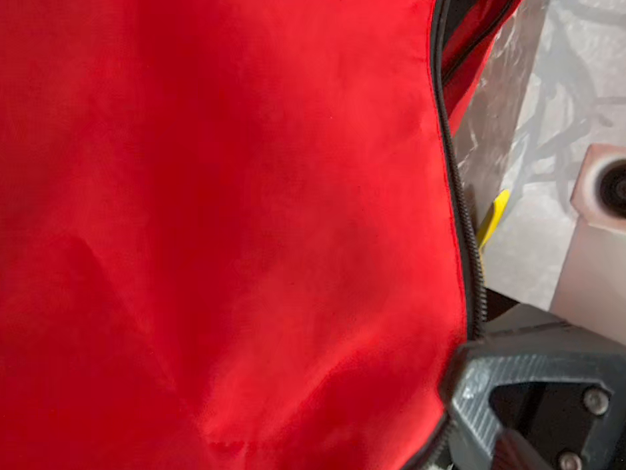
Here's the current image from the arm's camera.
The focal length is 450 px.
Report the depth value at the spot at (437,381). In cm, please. 12.6
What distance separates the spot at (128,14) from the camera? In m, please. 0.090
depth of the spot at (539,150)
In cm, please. 69.2
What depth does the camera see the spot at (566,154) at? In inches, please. 26.4
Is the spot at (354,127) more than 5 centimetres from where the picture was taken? Yep.
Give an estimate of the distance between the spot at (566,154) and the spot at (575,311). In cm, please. 58.2
